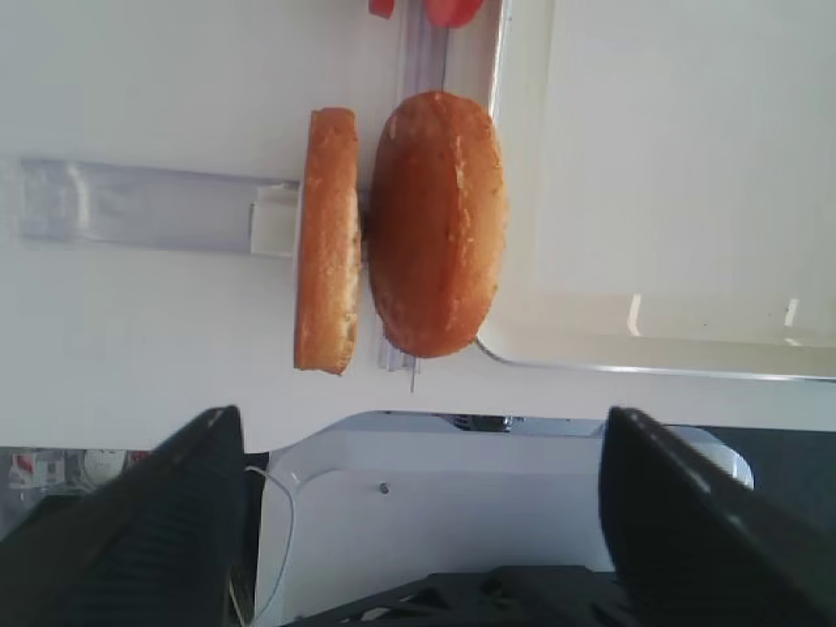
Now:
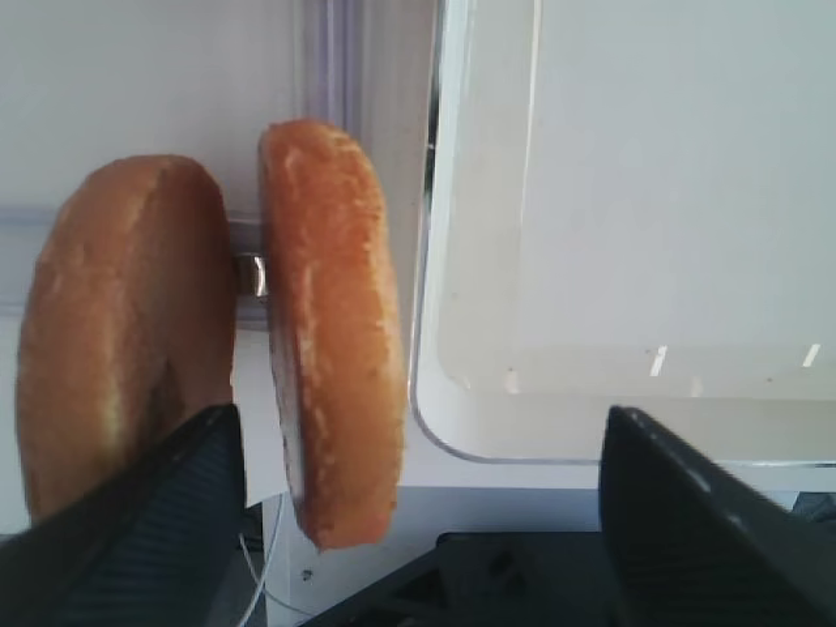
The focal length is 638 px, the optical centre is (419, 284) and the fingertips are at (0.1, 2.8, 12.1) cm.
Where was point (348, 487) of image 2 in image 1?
[475, 263]
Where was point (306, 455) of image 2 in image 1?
[455, 241]
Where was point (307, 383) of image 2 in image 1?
[460, 195]
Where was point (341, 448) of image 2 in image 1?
[476, 234]
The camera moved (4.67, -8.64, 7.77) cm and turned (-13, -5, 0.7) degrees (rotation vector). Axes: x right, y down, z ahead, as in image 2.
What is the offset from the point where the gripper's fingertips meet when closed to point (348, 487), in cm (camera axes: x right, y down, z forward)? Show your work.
Same point in image 1: (475, 263)
Lens distortion: small
Corrected for the turn = (475, 263) rotated by (13, 5, -0.7) degrees = (534, 112)
Disparity in y = 112 - 487 = -375 px
Pixels from centre = 112 - 284 = -172 px
Depth = (focal length * move down - pixels from centre * move ahead) / disparity = (638 * (-8.64) - (-172) * 7.77) / (-375) = (-5512.32 - (-1336.44)) / (-375) = -4175.88 / (-375) = 11.1 cm
Right of the camera = (x - centre x) * depth / focal length = (348 - 419) * 11.1 / 638 = -1.2 cm
Down from the camera = (y - centre y) * depth / focal length = (487 - 284) * 11.1 / 638 = 3.5 cm
Offset = (right, down, depth) - fingertips = (-1.2, 3.5, 11.1) - (0.1, 2.8, 12.1) = (-1.3, 0.7, -1.0) cm
Between the fingers? yes
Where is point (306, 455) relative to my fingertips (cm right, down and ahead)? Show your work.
Same point in image 1: (455, 241)
Lens distortion: small
Corrected for the turn = (455, 241) rotated by (13, 5, -0.7) degrees = (513, 89)
Disparity in y = 89 - 455 = -366 px
Pixels from centre = 89 - 284 = -195 px
Depth = (focal length * move down - pixels from centre * move ahead) / disparity = (638 * (-8.64) - (-195) * 7.77) / (-366) = (-5512.32 - (-1515.15)) / (-366) = -3997.17 / (-366) = 10.9 cm
Right of the camera = (x - centre x) * depth / focal length = (306 - 419) * 10.9 / 638 = -1.9 cm
Down from the camera = (y - centre y) * depth / focal length = (455 - 284) * 10.9 / 638 = 2.9 cm
Offset = (right, down, depth) - fingertips = (-1.9, 2.9, 10.9) - (0.1, 2.8, 12.1) = (-2.0, 0.1, -1.2) cm
Between the fingers? maybe
